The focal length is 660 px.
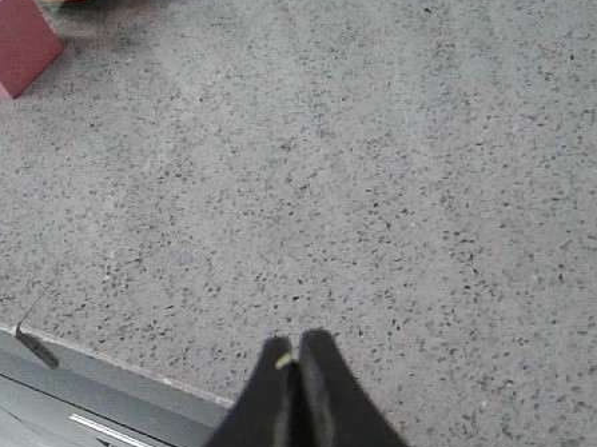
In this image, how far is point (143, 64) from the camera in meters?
0.460

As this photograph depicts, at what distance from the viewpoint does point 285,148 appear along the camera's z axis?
363mm

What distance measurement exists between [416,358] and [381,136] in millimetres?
132

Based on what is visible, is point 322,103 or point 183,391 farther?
point 322,103

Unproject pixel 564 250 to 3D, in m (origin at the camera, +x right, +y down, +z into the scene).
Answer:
(0.110, 0.011, 0.276)

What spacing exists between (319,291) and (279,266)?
26mm

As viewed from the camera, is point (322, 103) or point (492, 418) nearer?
point (492, 418)

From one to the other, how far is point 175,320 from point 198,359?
1.02 inches

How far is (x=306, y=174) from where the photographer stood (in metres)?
0.347

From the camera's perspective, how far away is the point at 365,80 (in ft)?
1.255

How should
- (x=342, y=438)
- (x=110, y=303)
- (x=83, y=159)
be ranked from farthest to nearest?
(x=83, y=159) → (x=110, y=303) → (x=342, y=438)

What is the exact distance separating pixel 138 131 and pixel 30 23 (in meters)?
0.138

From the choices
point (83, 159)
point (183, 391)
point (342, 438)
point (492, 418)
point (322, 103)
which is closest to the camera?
point (342, 438)

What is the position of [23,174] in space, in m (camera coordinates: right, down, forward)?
(-0.173, -0.031, 0.414)

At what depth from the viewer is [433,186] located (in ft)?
1.042

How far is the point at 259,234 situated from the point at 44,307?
115 millimetres

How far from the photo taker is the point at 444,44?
0.384 m

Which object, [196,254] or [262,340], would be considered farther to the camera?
[196,254]

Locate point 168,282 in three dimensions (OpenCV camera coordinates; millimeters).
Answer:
(-64, 29, 324)

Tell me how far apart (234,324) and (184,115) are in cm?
16.5

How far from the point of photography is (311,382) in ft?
0.311

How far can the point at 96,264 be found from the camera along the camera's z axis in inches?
13.58

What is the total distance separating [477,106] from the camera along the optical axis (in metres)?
0.344
